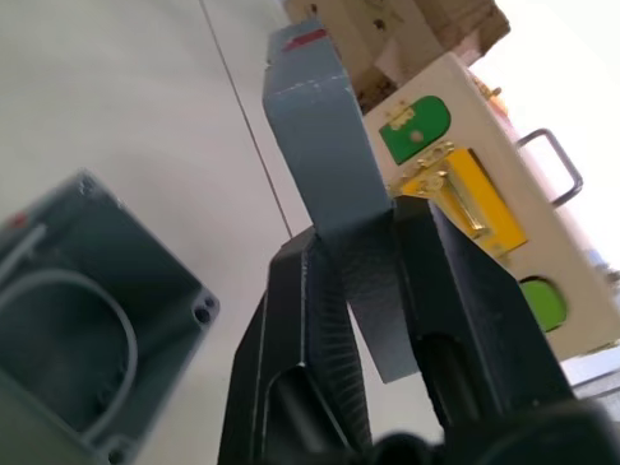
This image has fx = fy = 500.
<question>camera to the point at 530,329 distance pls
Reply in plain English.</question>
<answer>Relative to the camera, the point at 530,329 sits at a depth of 0.065 meters.</answer>
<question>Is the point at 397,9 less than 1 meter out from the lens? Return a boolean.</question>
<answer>True</answer>
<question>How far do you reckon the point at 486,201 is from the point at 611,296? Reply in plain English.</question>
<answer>The point at 486,201 and the point at 611,296 are 0.100 meters apart.</answer>
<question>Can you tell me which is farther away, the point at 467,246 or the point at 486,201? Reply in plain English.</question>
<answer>Of the point at 467,246 and the point at 486,201, the one sitting further away is the point at 486,201.</answer>
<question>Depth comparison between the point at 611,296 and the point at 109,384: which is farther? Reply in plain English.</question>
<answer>Between the point at 611,296 and the point at 109,384, the greater distance from the camera belongs to the point at 611,296.</answer>
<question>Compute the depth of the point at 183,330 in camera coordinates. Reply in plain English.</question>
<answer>From the lens, the point at 183,330 is about 0.163 meters away.</answer>
